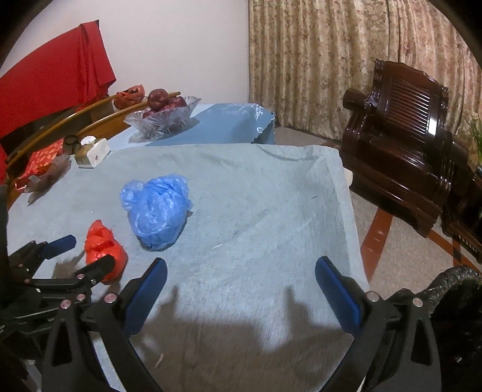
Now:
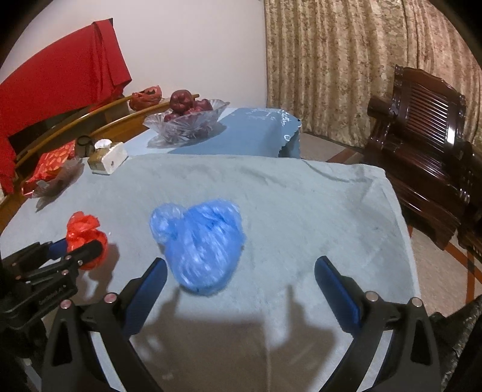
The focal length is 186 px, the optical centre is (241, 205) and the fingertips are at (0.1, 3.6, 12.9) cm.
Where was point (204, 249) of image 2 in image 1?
[153, 208]
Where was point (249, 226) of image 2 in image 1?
[200, 198]
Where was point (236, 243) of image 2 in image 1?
[180, 205]
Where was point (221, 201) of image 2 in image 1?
[173, 175]
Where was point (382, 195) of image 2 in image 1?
[325, 169]
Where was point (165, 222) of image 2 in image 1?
[131, 194]
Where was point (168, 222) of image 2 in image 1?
[133, 193]
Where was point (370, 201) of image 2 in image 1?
[313, 175]
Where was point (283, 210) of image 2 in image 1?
[231, 185]
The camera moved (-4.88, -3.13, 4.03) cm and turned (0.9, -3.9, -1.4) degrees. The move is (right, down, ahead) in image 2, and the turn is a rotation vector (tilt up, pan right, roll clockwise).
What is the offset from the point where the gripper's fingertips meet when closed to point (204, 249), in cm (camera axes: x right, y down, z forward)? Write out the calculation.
Same point in image 1: (153, 208)
Lens distortion: small
Without the rotation = (153, 208) rotated by (-0.9, 3.9, 1.4) degrees = (168, 209)
Parallax in y = 209 − 249 = -40 px
Pixels from centre = 209 − 205 = 4 px
Depth = (focal length × move down − pixels from centre × move ahead) / parallax = (186 × (-3.13) − 4 × 4.03) / (-40) = (-582.18 − 16.12) / (-40) = -598.3 / (-40) = 15.0 cm
Right of the camera ≈ -3.1 cm
Down from the camera ≈ 3.7 cm
From the fingertips = (right, down, depth) − fingertips = (-3.1, 3.7, 15.0) − (0.1, 3.6, 12.9) = (-3.2, 0.1, 2.1) cm
Between the fingers? no
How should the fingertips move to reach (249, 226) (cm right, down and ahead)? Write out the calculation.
Same point in image 1: (200, 198)
Lens distortion: small
Without the rotation = (200, 198) rotated by (-0.9, 3.9, 1.4) degrees = (213, 200)
Parallax in x = 213 − 249 = -36 px
Pixels from centre = 213 − 241 = -28 px
Depth = (focal length × move right − pixels from centre × move ahead) / parallax = (186 × (-4.88) − (-28) × 4.03) / (-36) = (-907.68 − (-112.84)) / (-36) = -794.84 / (-36) = 22.1 cm
Right of the camera = (x − centre x) × depth / focal length = (249 − 241) × 22.1 / 186 = 1.0 cm
Down from the camera = (y − centre y) × depth / focal length = (226 − 205) × 22.1 / 186 = 2.5 cm
From the fingertips = (right, down, depth) − fingertips = (1.0, 2.5, 22.1) − (0.1, 3.6, 12.9) = (0.9, -1.1, 9.2) cm
Between the fingers? no
